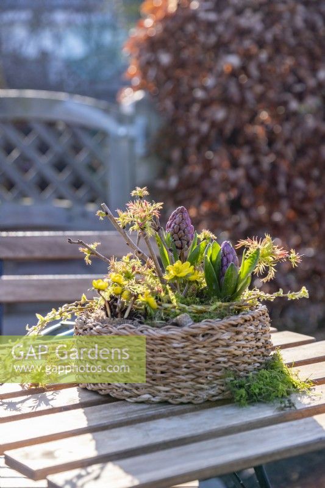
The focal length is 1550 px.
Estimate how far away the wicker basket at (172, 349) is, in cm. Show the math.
Edges: (74, 334), (270, 323)
Physical size: about 26.7 cm
Size in the image = sqrt((270 - 74)^2 + (334 - 323)^2) = 196 px
Depth = focal length * physical size / size in the image = 1550 * 26.7 / 196 = 211.1 cm
